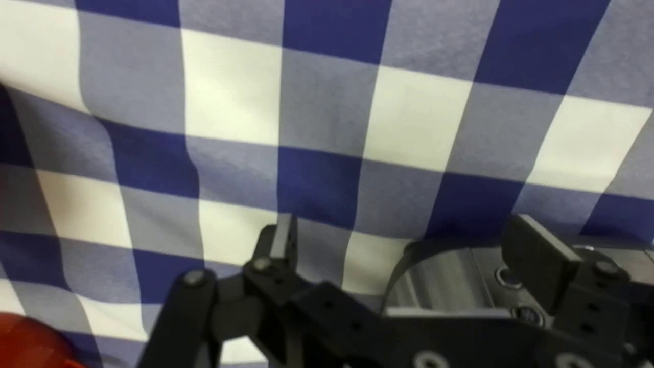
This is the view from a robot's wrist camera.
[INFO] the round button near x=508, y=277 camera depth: 0.16 m
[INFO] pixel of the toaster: x=445, y=281
